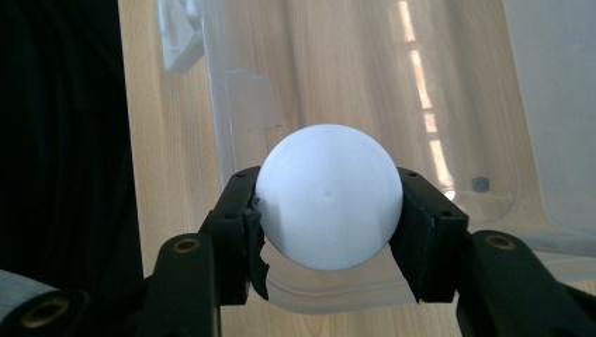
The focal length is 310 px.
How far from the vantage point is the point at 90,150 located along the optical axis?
0.876ft

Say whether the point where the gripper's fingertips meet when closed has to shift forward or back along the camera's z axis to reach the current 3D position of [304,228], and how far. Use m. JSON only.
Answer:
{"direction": "back", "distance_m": 0.039}

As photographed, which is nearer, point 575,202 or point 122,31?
point 575,202

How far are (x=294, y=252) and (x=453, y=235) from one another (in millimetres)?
35

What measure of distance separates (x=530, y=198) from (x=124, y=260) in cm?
34.2

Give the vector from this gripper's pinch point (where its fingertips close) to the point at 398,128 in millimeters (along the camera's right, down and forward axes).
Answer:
(65, -36, 109)

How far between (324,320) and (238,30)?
223 millimetres

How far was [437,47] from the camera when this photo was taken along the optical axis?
226 mm

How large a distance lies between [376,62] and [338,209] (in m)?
0.184

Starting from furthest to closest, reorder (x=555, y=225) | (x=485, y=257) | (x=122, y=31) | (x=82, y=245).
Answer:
(x=82, y=245) → (x=122, y=31) → (x=555, y=225) → (x=485, y=257)

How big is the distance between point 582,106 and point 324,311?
0.236m

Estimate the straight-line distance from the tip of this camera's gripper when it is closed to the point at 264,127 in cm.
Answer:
12.3

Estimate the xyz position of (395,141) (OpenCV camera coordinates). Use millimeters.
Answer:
(71, -20, 221)

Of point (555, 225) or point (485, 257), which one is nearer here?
point (485, 257)

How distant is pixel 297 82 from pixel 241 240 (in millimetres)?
181

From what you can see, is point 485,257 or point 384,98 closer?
point 485,257

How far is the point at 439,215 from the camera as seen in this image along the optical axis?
0.206 feet

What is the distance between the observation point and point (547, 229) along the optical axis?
21.3 cm

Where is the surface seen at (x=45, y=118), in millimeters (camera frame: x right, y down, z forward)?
(-201, -40, 242)

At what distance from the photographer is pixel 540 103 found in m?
0.220

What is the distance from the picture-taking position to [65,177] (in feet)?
0.829

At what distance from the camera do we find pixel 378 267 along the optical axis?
215 mm

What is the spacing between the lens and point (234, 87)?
0.135 metres

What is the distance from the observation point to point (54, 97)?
247 mm

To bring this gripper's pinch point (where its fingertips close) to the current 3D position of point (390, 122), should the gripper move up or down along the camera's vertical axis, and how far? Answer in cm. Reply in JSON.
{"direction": "up", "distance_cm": 4.0}

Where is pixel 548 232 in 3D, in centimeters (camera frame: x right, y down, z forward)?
(17.6, 4.5, 21.3)

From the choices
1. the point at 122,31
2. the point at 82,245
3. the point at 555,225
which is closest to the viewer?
the point at 555,225
